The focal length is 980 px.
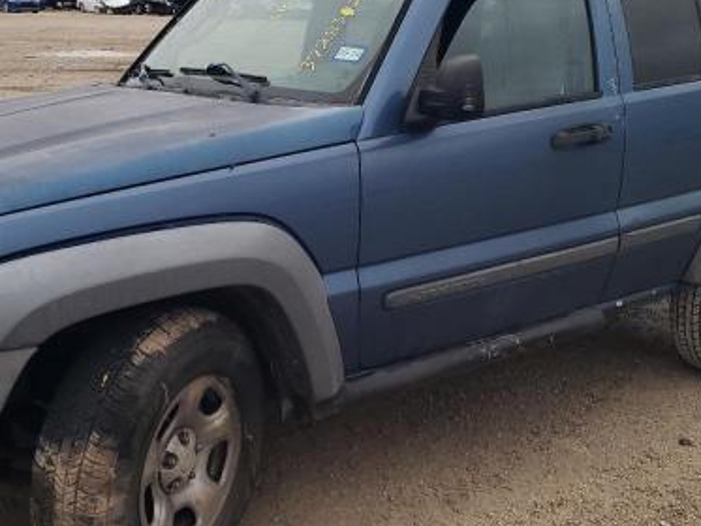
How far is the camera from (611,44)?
11.9ft

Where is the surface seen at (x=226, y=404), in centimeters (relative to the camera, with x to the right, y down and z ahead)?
(-36, 41, 284)

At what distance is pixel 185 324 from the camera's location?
8.65ft

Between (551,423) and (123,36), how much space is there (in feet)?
84.2

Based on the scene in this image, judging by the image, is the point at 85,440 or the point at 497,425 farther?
the point at 497,425

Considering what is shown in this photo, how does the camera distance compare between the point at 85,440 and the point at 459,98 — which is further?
the point at 459,98

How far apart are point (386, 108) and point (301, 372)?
2.78ft

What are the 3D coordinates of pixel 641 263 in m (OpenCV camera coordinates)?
(1.14, 0.00, 3.89)

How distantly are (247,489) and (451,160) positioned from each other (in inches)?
47.5

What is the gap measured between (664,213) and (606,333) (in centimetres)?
131

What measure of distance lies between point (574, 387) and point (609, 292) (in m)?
0.71

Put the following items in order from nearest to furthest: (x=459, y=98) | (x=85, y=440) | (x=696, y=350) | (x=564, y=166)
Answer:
1. (x=85, y=440)
2. (x=459, y=98)
3. (x=564, y=166)
4. (x=696, y=350)

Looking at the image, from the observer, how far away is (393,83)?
303cm

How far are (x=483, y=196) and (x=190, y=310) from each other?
1091 millimetres

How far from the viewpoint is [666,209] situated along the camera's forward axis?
12.7 ft

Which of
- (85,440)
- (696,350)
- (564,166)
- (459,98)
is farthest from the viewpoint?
(696,350)

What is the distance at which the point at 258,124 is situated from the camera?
9.40 feet

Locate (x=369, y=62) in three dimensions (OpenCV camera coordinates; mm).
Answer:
(59, -634, 3092)

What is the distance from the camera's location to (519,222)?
11.1 feet

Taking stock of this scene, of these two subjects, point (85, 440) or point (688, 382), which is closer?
point (85, 440)

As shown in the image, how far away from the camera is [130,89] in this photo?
3.67 metres

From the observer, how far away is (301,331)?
2.83 meters

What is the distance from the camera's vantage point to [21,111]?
3.33 meters
